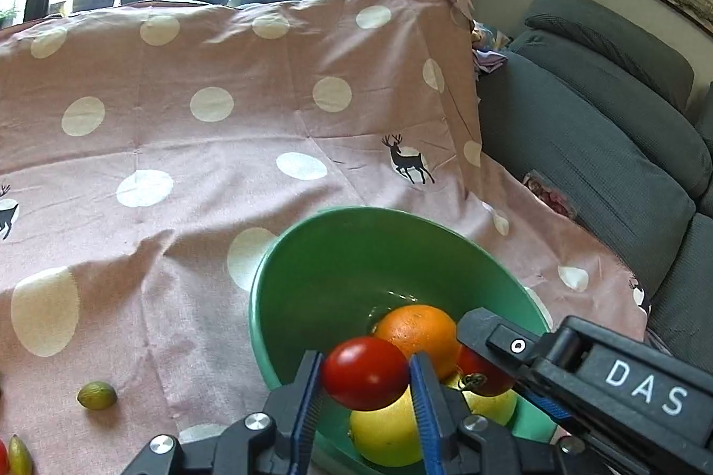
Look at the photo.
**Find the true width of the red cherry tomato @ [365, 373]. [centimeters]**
Just about 2.9cm.

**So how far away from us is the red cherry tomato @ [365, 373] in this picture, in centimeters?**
I'd estimate 10.8cm.

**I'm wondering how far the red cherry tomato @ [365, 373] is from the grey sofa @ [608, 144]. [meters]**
Just about 0.737m.

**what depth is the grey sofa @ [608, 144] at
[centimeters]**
About 52.2cm.

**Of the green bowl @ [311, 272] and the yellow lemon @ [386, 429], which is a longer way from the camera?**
The green bowl, I'd say.

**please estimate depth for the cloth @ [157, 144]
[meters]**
0.315m.

